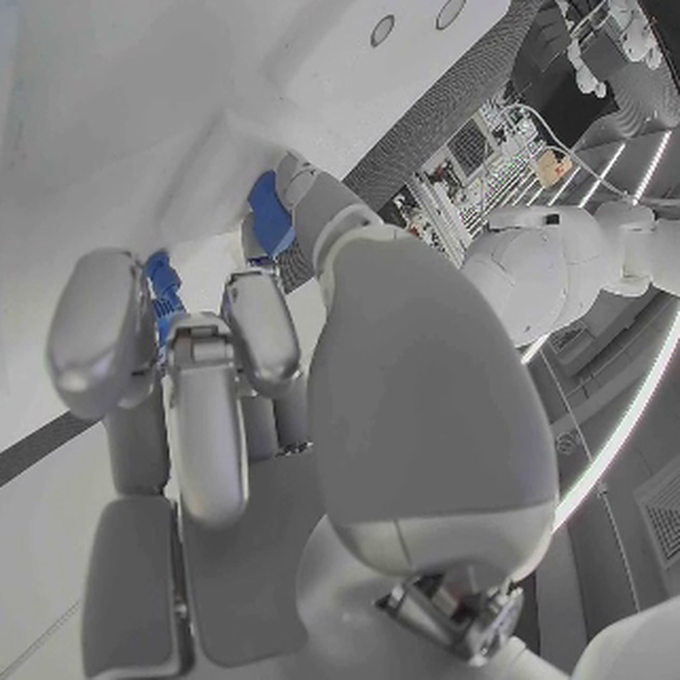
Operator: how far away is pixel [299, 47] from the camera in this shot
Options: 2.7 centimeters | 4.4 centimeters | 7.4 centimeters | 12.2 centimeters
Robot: 7.4 centimeters
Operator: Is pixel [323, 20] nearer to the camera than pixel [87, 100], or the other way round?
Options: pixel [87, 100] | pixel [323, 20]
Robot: pixel [87, 100]
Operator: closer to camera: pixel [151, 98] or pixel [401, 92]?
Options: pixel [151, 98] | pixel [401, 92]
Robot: pixel [151, 98]
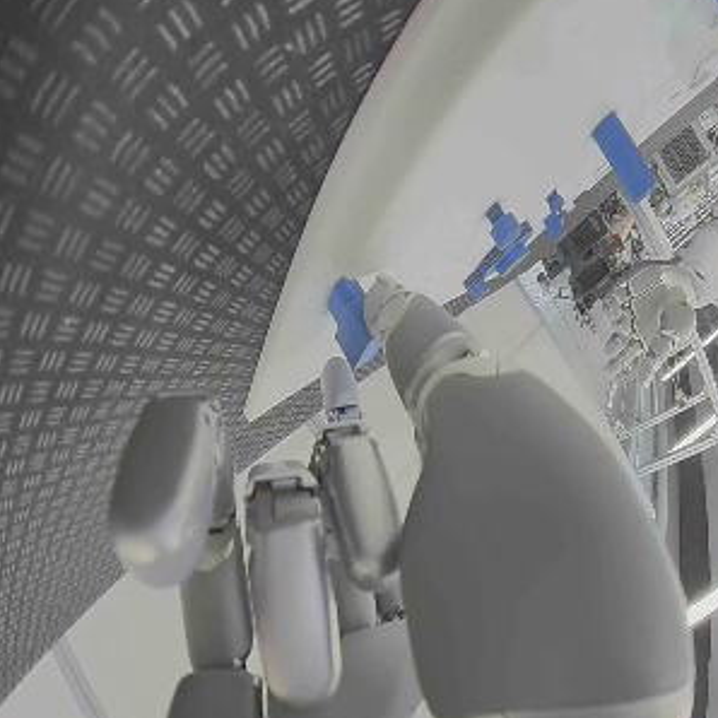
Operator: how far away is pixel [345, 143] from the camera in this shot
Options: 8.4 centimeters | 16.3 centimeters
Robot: 8.4 centimeters
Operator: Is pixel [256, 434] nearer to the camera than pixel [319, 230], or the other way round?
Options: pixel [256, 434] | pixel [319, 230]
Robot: pixel [319, 230]
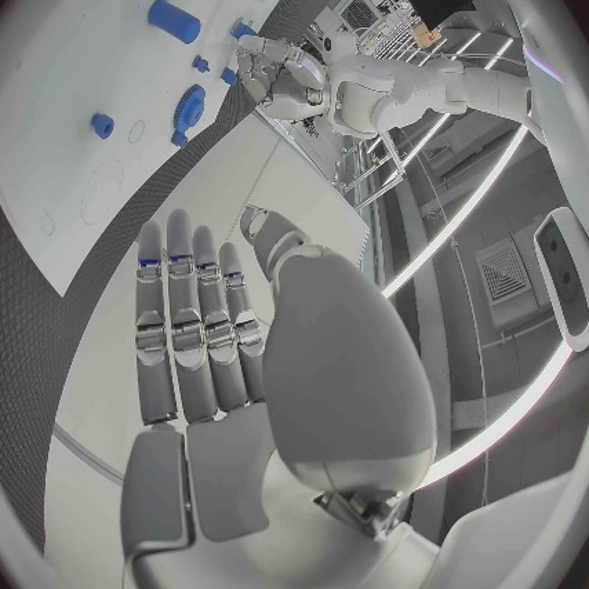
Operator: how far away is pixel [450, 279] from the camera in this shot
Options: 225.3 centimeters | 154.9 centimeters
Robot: 225.3 centimeters
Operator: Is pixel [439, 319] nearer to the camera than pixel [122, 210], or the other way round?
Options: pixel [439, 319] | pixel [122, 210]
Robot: pixel [122, 210]
